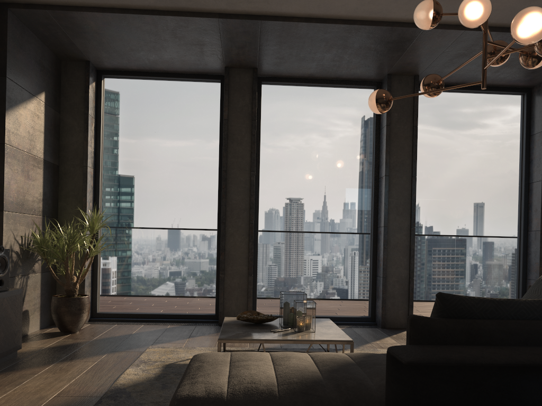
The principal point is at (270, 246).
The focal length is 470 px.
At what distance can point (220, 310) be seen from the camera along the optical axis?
5.42 meters

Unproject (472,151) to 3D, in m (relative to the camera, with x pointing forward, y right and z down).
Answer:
(5.87, 2.54, -1.18)

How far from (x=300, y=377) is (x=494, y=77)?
197 inches

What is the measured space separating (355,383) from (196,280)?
3883mm

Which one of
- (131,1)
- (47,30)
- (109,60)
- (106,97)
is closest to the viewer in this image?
(131,1)

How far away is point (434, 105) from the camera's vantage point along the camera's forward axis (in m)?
5.84

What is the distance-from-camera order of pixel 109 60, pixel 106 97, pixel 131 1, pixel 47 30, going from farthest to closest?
pixel 106 97 > pixel 109 60 > pixel 47 30 > pixel 131 1

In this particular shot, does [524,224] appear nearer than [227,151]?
No

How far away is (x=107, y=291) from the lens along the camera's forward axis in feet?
18.5

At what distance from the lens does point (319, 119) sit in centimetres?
577

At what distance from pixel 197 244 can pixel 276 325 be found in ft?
7.50

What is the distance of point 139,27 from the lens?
447 cm

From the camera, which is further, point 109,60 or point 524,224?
point 524,224

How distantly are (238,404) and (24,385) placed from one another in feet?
6.32

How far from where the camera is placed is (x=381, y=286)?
218 inches

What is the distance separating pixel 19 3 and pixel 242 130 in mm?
2439

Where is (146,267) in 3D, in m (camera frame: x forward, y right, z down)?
(5.67, -1.51, 0.26)

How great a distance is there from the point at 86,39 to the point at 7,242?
2.20 m

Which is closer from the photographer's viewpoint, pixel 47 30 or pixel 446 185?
pixel 47 30

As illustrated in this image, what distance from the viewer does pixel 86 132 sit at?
17.5 feet

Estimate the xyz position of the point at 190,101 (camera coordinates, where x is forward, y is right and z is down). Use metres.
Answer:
(5.69, -0.98, -1.75)

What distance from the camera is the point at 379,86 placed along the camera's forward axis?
576 centimetres

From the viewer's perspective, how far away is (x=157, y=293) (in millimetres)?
5678
